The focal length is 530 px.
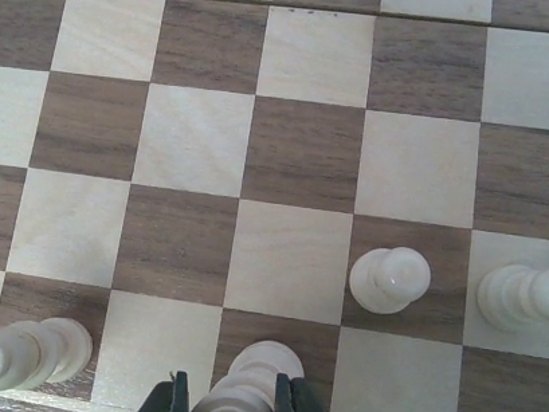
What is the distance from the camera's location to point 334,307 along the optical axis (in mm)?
137

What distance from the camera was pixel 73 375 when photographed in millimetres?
128

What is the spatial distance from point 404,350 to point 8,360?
0.305 ft

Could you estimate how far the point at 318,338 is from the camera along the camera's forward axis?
0.14 m

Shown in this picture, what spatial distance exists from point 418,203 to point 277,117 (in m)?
0.04

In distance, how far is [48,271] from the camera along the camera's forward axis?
137 mm

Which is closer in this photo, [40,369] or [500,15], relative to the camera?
[40,369]

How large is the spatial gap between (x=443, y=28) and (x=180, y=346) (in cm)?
11.4

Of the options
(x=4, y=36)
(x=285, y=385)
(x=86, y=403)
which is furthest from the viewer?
(x=4, y=36)

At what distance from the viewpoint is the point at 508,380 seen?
13.4cm

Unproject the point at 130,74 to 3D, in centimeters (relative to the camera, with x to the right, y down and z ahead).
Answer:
(-4.2, -3.8, 15.0)

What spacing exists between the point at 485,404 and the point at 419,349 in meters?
0.02

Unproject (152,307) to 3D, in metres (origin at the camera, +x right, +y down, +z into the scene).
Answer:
(-0.032, 0.027, 0.136)

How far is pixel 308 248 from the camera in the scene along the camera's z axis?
14.0cm

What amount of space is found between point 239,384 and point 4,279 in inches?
3.15

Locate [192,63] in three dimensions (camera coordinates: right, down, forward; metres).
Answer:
(-0.024, -0.041, 0.151)

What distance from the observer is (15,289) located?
136 mm

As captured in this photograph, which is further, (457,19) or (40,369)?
(457,19)

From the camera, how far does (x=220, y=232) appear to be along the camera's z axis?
14.1 cm

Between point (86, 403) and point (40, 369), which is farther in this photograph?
point (86, 403)

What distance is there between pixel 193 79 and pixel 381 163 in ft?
0.19

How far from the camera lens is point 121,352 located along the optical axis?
13.3cm

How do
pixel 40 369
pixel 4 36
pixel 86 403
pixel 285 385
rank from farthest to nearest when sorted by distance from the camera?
pixel 4 36 → pixel 86 403 → pixel 40 369 → pixel 285 385
